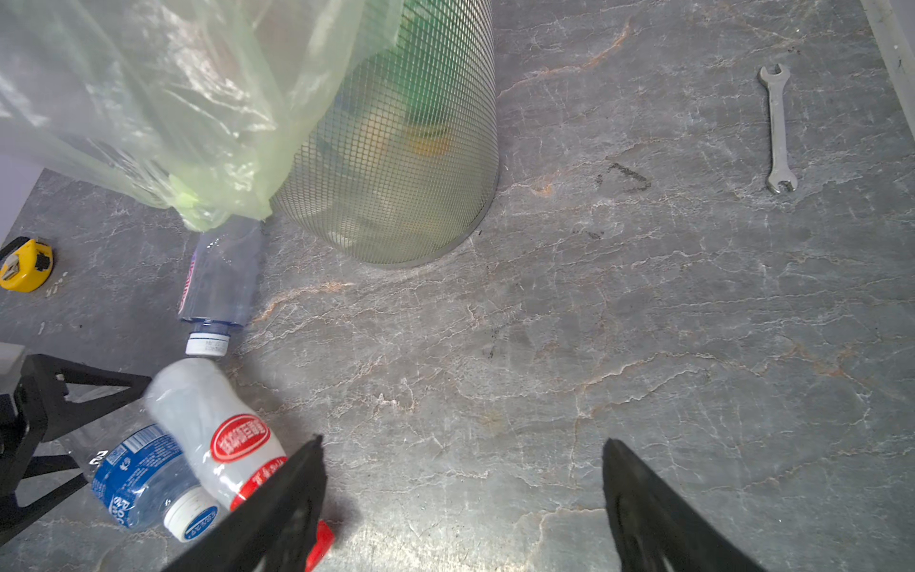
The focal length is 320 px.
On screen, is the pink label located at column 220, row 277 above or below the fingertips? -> In the 2D image, the pink label located at column 220, row 277 is above the fingertips.
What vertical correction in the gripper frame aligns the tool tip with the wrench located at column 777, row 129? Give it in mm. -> It's 67 mm up.
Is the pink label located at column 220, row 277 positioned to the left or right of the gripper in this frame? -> left
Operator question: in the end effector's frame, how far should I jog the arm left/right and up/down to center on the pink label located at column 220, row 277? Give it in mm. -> Go 244 mm left and 61 mm down.
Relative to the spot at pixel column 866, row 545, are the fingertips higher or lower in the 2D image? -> In the 2D image, the fingertips appear higher than the spot at pixel column 866, row 545.
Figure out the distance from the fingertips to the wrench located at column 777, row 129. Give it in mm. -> 402 mm.
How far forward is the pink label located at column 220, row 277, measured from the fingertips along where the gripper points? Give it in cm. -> Looks like 23.3 cm.
